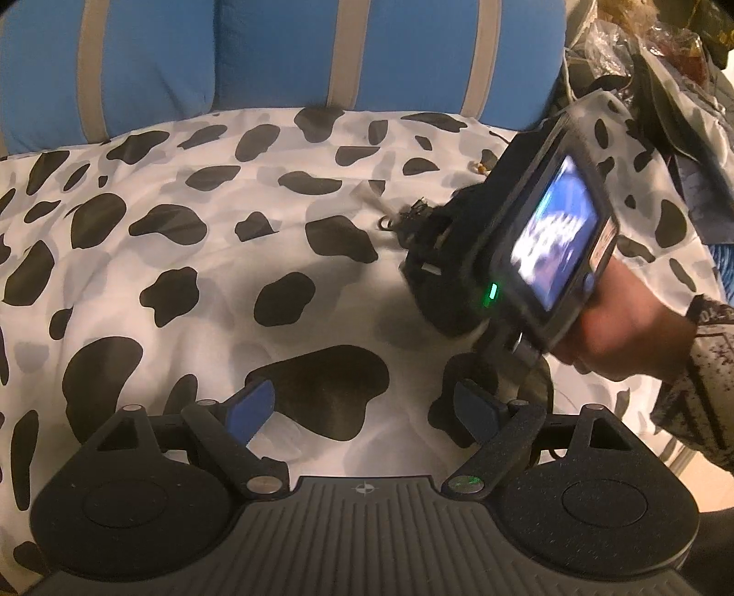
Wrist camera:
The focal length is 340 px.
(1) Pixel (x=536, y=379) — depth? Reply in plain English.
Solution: Seen from the camera, pixel (x=536, y=379) lies at a depth of 27.2 centimeters.
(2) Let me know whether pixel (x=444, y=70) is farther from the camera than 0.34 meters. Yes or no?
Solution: yes
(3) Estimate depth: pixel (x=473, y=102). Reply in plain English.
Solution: Pixel (x=473, y=102) has a depth from the camera of 47.7 centimeters.
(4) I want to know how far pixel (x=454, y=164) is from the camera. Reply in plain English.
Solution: In camera coordinates, pixel (x=454, y=164) has a depth of 42.3 centimeters.
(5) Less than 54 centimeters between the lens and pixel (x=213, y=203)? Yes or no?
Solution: yes
